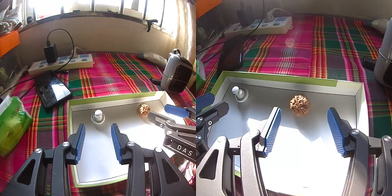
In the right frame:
What width must the gripper clear to close on the walnut located at (300,104)? Round it.
It measures about 3cm.
